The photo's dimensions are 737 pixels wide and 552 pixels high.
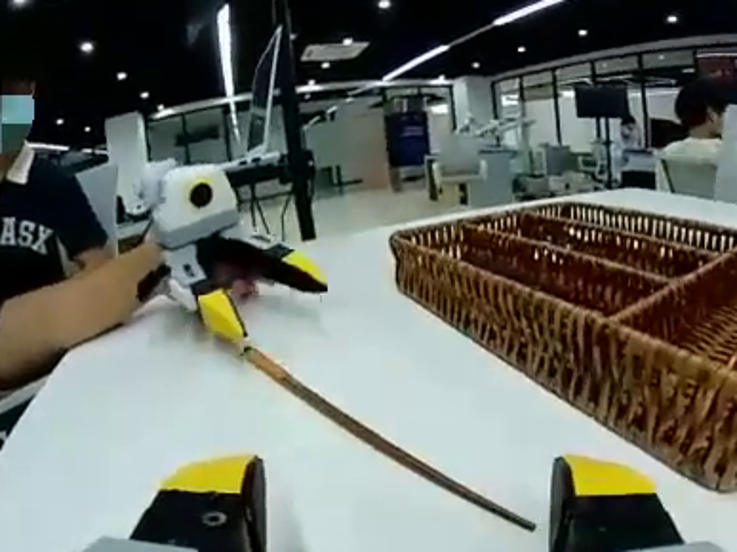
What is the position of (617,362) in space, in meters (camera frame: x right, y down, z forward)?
(0.107, 0.038, 0.147)

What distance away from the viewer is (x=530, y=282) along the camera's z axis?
1.041 feet

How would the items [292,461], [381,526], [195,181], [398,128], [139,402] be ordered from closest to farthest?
[381,526] → [292,461] → [139,402] → [195,181] → [398,128]

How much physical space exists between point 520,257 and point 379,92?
563.0cm

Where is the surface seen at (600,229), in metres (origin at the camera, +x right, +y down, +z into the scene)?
(0.215, -0.045, 0.328)

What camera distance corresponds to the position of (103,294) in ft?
1.172

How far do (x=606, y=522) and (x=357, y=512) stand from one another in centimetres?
10.6

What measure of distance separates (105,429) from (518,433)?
24.7 centimetres

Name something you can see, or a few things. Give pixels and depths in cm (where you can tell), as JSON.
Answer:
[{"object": "utensil", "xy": [381, 446], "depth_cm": 18.0}, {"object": "tray", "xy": [534, 334], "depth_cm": 20.2}, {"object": "dark shirt", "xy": [10, 231]}]

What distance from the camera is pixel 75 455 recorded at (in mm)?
177

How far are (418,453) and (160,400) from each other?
176 mm

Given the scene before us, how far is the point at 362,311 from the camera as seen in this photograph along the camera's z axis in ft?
1.160

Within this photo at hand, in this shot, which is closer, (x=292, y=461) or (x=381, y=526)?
(x=381, y=526)

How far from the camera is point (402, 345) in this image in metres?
0.283

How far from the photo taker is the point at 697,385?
0.351 feet

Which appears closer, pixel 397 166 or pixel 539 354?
pixel 539 354

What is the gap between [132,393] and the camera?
0.248 metres

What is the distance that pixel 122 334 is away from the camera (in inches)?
14.26
